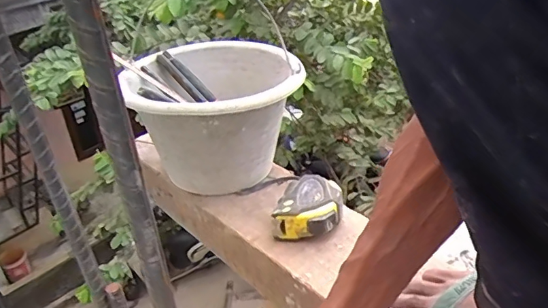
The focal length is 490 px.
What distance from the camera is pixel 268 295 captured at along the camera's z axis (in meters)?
0.630

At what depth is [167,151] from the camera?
2.126ft

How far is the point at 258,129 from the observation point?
0.637 meters

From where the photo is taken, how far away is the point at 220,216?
634 mm

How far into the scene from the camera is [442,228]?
1.349 ft

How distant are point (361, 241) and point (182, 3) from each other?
2033 millimetres

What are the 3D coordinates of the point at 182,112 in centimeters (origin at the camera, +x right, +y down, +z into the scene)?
(-11.0, -5.0, 58.3)

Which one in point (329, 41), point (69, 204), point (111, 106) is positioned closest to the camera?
point (111, 106)

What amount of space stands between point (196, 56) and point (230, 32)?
2106 mm

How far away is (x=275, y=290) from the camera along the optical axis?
0.607m

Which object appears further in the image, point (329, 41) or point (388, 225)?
point (329, 41)

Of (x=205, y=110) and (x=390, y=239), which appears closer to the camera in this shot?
(x=390, y=239)

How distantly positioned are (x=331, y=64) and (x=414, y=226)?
2.240 m

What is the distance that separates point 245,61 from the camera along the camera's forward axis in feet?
2.526

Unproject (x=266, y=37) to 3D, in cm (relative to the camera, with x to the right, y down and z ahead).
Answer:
(-3.9, -63.2, 262.0)

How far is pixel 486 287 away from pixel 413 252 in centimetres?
6.0

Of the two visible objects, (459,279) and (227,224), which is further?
(227,224)

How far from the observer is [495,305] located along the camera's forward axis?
0.394 metres

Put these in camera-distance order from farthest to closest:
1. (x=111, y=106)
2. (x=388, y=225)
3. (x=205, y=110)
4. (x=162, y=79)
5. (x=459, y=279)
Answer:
(x=162, y=79)
(x=205, y=110)
(x=459, y=279)
(x=388, y=225)
(x=111, y=106)

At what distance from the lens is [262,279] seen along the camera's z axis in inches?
24.41

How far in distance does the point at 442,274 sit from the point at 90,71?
1.471 ft

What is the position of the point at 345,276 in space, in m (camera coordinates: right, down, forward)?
(0.059, 0.103, 0.411)

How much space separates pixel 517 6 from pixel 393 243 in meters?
0.265
